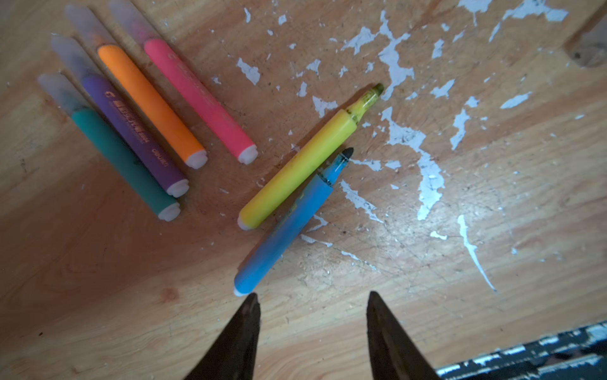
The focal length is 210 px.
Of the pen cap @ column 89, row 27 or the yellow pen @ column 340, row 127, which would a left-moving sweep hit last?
the pen cap

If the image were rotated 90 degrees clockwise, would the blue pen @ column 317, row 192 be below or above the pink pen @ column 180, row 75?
below

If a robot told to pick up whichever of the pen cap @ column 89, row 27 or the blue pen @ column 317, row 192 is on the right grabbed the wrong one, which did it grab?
the pen cap

